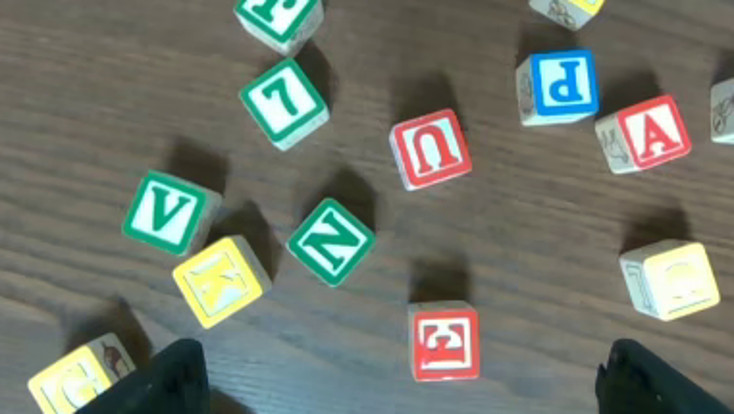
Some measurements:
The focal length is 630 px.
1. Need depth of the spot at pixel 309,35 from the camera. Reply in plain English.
Depth: 12.1 inches.
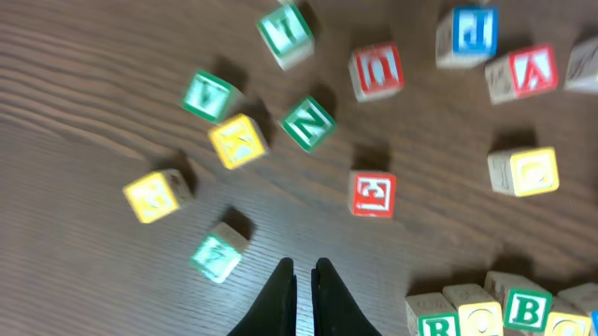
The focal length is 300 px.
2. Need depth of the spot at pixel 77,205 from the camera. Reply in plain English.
Depth: 10.1 inches.
